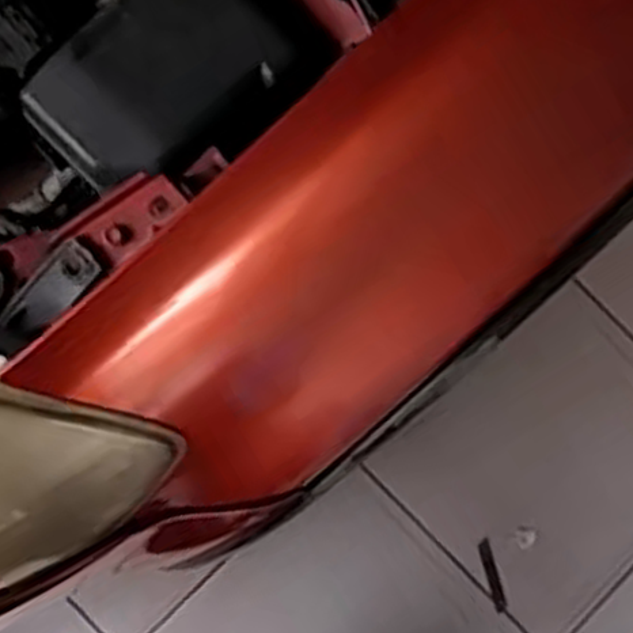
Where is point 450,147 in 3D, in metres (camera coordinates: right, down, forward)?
(0.096, -0.122, 0.745)

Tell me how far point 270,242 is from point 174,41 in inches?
5.39

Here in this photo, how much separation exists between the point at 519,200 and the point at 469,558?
733mm

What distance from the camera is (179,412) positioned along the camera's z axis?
2.257ft

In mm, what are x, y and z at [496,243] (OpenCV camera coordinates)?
(135, -54, 774)

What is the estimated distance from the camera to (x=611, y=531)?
1.38 m

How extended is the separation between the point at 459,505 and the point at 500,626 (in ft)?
0.56

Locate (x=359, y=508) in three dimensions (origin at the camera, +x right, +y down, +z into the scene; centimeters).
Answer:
(5.7, 25.8, 137.3)

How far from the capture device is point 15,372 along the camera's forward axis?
1.862 feet

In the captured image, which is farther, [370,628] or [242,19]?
[370,628]

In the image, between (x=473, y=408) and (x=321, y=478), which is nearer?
(x=321, y=478)

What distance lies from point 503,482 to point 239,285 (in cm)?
80.1

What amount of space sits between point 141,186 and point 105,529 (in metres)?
0.26

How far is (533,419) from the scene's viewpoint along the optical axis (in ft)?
4.49

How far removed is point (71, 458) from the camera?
2.018 ft

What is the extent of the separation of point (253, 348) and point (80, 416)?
0.473 feet

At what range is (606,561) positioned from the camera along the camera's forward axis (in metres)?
1.38

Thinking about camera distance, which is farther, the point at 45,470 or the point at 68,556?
the point at 68,556

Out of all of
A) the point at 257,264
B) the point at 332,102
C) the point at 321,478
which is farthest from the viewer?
the point at 321,478

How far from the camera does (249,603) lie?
1353 mm

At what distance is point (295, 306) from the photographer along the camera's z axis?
0.70 meters

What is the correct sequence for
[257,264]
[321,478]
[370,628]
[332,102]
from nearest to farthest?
[332,102] < [257,264] < [321,478] < [370,628]

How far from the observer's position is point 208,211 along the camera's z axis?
552 millimetres
